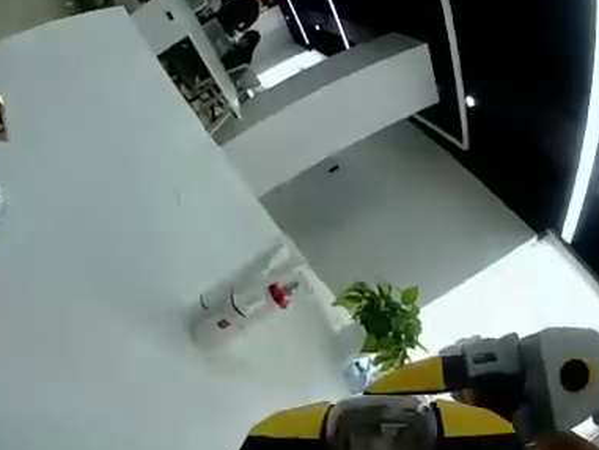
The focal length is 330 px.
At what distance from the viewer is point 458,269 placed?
2664 mm

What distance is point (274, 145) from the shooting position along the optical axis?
2973mm

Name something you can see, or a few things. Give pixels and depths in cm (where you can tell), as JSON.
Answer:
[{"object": "red cap", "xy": [279, 296], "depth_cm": 45.5}, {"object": "table", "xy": [95, 373]}, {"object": "potted plant", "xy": [378, 310], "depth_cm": 118.5}]

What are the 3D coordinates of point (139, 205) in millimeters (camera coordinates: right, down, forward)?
(-252, -34, 474)

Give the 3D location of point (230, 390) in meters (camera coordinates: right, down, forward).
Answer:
(-0.106, 0.224, 0.415)

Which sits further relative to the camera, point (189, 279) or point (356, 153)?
point (356, 153)

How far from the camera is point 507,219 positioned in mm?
2729

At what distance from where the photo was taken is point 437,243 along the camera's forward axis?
288.9 cm

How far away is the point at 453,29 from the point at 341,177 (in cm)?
207.2

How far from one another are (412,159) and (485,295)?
1806 millimetres

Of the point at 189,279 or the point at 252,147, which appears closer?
the point at 189,279

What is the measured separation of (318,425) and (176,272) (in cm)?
44.1

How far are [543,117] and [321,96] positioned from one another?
6.240 feet

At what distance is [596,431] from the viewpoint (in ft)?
4.407

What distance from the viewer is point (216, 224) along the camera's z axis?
761mm

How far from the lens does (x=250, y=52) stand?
3172mm

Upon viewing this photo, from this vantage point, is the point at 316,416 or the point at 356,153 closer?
the point at 316,416

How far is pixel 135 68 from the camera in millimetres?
702
